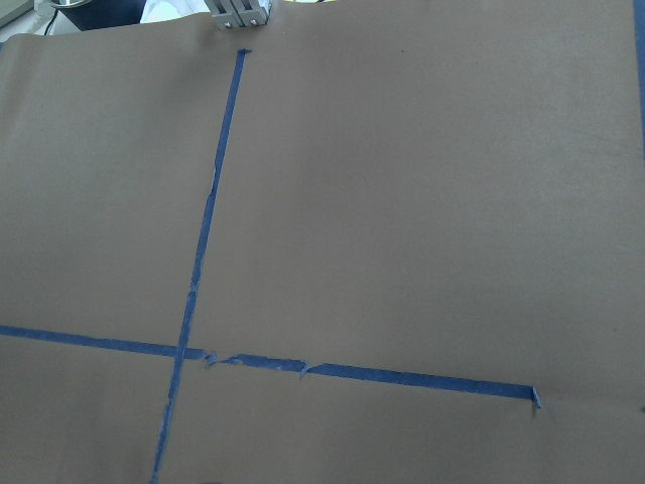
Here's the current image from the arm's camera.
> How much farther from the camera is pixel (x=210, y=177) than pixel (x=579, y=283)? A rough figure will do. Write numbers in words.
Five inches.
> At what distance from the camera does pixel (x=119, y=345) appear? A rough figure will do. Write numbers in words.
Eighteen inches.
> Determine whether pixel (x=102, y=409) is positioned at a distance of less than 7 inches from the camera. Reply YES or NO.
NO.
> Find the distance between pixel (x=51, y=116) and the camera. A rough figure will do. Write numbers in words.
Twenty-three inches.
